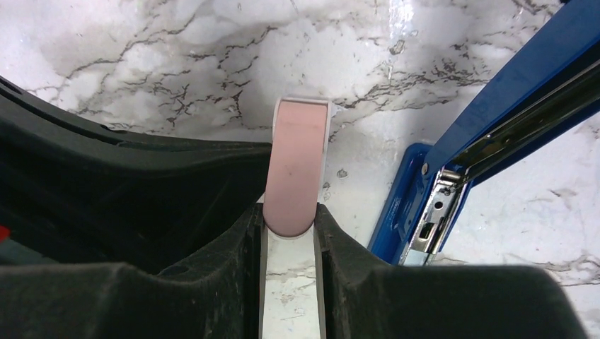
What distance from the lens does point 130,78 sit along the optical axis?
16.9cm

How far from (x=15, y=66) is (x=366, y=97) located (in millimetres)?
199

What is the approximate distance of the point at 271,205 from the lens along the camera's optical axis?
12.7cm

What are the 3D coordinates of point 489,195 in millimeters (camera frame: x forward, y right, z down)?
(175, 108, 14)

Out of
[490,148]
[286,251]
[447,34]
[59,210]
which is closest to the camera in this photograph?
[59,210]

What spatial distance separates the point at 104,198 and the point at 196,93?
88mm

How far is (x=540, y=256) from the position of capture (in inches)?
7.36

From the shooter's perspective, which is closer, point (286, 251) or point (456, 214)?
point (456, 214)

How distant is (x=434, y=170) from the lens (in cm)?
14.0

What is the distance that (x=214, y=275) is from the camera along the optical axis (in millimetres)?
65

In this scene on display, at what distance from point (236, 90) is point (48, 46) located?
107 mm

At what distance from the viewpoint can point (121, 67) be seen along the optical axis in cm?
16.7

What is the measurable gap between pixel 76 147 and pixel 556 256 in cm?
24.8

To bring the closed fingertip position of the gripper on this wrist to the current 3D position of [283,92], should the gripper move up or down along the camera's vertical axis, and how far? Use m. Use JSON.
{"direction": "up", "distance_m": 0.061}

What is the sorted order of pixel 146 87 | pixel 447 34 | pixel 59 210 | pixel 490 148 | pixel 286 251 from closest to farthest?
1. pixel 59 210
2. pixel 490 148
3. pixel 447 34
4. pixel 146 87
5. pixel 286 251

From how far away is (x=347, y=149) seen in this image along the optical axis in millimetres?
173

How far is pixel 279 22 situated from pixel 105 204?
112 mm

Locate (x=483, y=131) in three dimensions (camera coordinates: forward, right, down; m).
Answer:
(0.107, 0.064, -0.014)

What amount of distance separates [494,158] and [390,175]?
6.0 cm

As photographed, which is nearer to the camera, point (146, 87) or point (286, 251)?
point (146, 87)

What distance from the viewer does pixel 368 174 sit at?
0.581 feet

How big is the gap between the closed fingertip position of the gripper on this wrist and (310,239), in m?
0.06

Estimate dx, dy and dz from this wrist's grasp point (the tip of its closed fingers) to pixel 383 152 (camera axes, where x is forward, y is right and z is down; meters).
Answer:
(0.022, 0.051, -0.029)

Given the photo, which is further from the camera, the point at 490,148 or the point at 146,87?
the point at 146,87

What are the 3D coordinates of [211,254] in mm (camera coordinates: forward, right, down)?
(85, -25, 23)

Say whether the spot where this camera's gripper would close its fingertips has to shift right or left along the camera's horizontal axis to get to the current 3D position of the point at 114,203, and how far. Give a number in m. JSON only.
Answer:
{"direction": "left", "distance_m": 0.057}

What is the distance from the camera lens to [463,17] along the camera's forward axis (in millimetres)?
142
